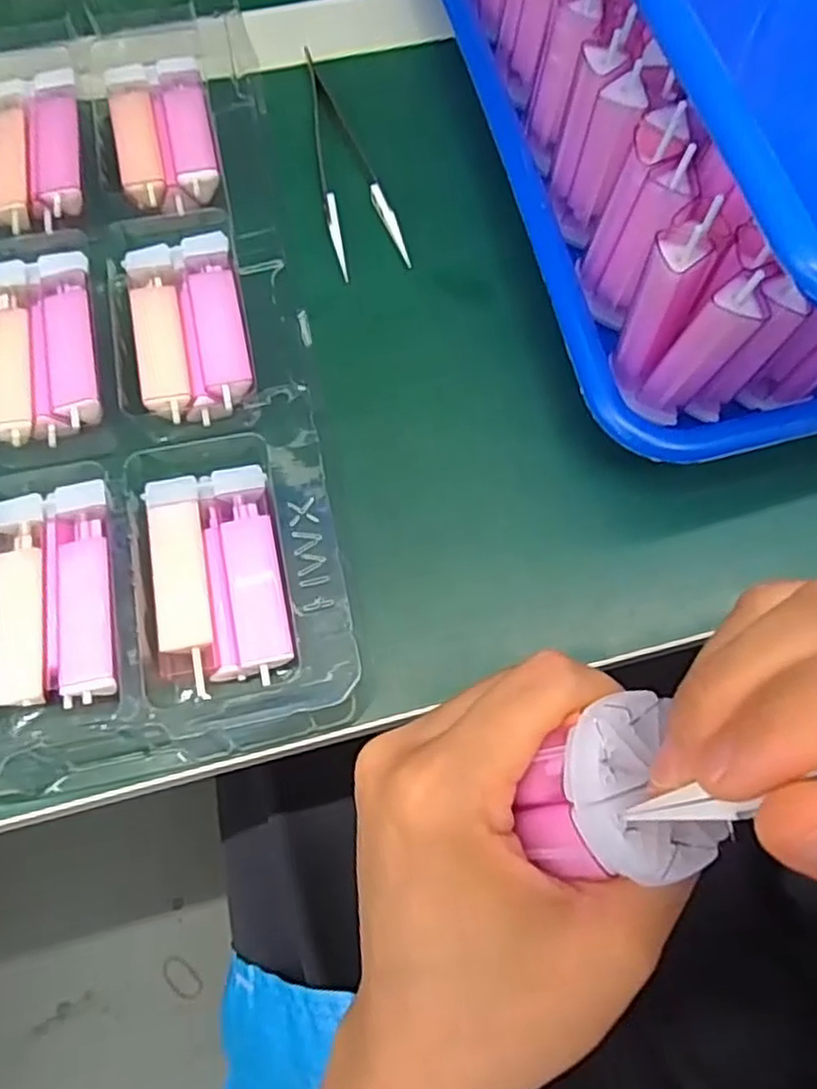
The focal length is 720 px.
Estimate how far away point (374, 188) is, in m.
0.303
